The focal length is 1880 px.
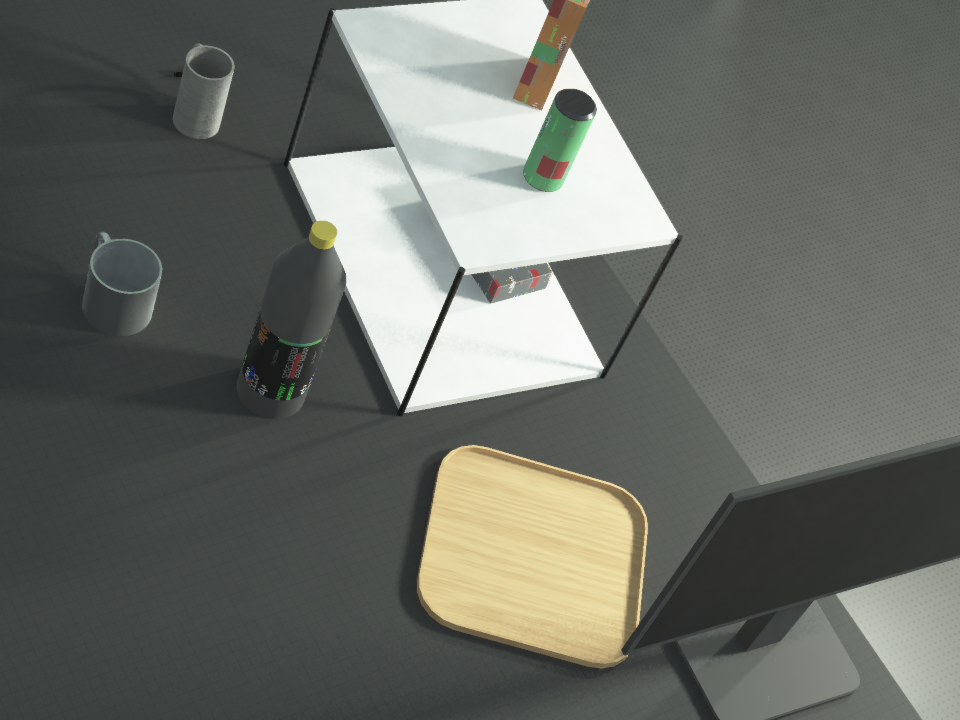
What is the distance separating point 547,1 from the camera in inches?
167.31

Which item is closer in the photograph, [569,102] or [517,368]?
[569,102]

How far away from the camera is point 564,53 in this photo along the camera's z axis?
91.33 inches

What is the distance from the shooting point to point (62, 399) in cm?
227.4

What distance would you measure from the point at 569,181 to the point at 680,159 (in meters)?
1.762

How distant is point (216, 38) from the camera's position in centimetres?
273.2

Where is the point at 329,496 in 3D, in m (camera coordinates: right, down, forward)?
(-0.184, 0.167, 2.298)

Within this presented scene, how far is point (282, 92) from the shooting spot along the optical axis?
270.3cm

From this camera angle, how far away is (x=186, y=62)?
2520 mm

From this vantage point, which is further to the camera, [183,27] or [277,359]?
[183,27]

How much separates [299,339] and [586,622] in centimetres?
49.1

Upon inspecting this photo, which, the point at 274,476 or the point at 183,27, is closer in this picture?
the point at 274,476

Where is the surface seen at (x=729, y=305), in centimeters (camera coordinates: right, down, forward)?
(50.8, -11.1, 382.1)

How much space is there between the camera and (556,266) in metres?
2.646

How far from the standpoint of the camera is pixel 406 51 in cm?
239.2

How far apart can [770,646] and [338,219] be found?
2.670 ft

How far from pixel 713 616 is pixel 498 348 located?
0.541 metres

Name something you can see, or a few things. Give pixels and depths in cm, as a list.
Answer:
- can (559, 139): 223.4 cm
- tray (533, 556): 232.6 cm
